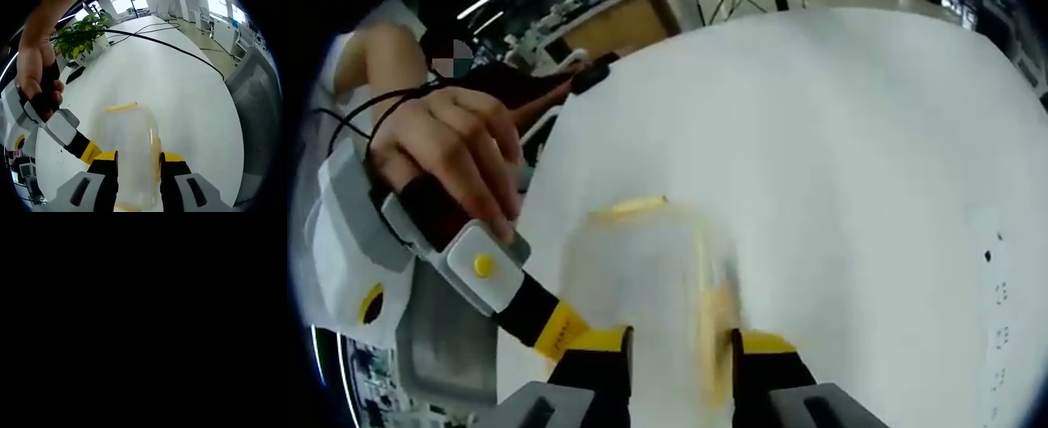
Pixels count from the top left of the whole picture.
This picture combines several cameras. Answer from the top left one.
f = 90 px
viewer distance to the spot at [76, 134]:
0.087 m.
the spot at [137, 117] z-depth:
0.220 m.
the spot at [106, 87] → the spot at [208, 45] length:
2.441 m.
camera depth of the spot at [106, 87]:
0.303 m.
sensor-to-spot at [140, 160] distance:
0.175 m.
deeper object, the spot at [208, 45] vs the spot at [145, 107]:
The spot at [208, 45].
